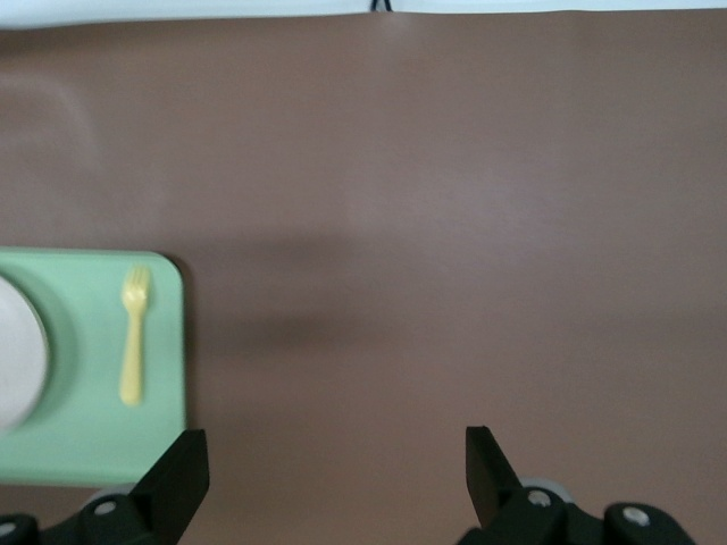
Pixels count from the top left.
**Question:** Where is the fork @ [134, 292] left-right relative to the gripper fingers, and how far?
**Answer:** 0.241 metres to the left.

**Question:** Need the vertical delta between the gripper's pointing axis and the fork in gripper coordinates.
**Answer:** 0.003 metres up.

